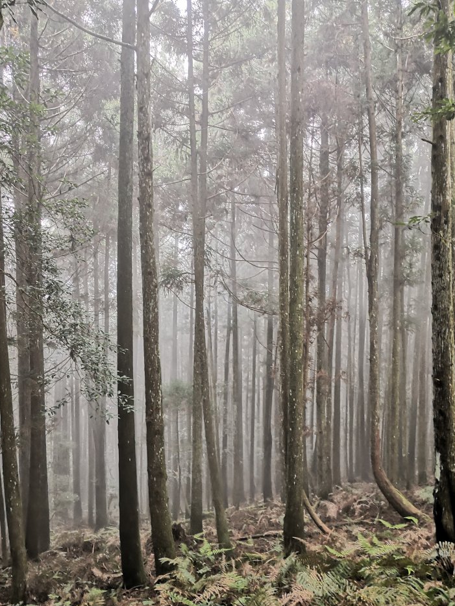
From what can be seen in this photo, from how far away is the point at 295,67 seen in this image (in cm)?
859

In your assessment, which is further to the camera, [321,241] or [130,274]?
[321,241]

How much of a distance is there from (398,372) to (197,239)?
626 cm

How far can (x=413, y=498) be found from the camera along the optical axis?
12624 mm

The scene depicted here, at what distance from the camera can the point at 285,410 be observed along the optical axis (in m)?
9.25

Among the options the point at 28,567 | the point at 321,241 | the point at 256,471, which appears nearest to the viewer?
the point at 28,567

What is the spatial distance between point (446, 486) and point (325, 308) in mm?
6915

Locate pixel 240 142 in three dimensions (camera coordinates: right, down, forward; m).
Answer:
(0.40, -5.00, 14.62)

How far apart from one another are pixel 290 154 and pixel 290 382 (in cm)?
405

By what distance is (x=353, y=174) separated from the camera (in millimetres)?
13108

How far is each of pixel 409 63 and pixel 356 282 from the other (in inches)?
807

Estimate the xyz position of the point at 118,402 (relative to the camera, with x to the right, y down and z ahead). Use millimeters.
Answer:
(-1949, 1781, 8287)

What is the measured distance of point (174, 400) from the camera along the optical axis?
63.4 feet

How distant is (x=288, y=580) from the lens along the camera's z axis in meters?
6.22

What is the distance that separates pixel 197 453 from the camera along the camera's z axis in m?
12.1

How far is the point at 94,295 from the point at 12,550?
14.4 m

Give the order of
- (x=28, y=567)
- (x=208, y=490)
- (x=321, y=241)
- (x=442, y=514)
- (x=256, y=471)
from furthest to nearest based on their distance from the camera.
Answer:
(x=256, y=471) > (x=208, y=490) > (x=321, y=241) > (x=28, y=567) > (x=442, y=514)

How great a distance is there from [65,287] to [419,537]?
7.69 metres

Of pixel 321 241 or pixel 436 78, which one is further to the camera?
pixel 321 241

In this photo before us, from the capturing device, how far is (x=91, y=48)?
1467 cm

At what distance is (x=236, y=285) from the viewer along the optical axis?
67.6 feet

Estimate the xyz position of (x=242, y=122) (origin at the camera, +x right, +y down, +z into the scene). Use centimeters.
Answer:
(50, -611, 1596)

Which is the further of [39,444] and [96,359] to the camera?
[39,444]
